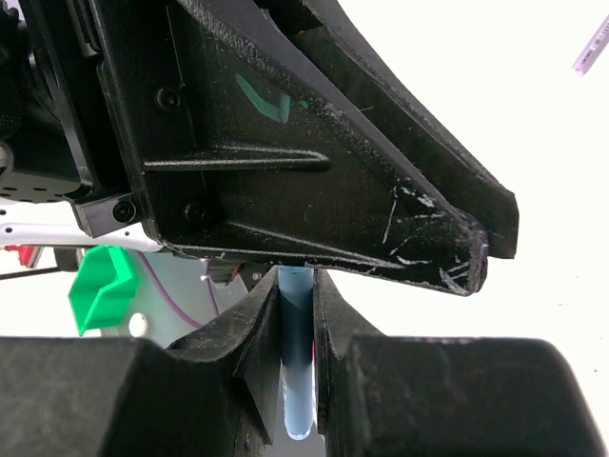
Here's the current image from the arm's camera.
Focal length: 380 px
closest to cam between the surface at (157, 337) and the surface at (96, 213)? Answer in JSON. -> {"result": "surface at (96, 213)"}
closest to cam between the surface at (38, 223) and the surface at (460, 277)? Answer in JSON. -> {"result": "surface at (460, 277)"}
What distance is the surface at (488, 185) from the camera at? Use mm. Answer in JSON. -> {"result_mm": 74}
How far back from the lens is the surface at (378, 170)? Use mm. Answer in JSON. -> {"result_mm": 68}
